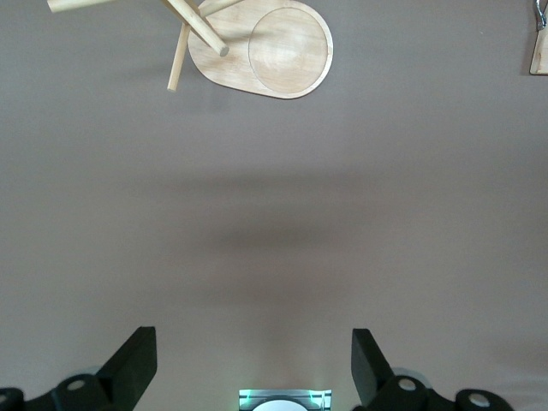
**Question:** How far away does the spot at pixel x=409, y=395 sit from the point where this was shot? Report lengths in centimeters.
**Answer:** Around 9.9 centimeters.

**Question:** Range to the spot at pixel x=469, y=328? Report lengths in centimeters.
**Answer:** Around 64.8 centimeters.

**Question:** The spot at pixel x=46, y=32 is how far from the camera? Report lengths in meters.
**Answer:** Around 0.488 meters.

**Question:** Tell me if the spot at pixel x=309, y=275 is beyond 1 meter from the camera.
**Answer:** No.

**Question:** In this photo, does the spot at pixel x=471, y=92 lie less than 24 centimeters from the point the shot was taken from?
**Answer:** No.

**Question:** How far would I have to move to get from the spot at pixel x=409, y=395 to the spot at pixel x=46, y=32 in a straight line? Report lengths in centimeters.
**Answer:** Around 63.0 centimeters.

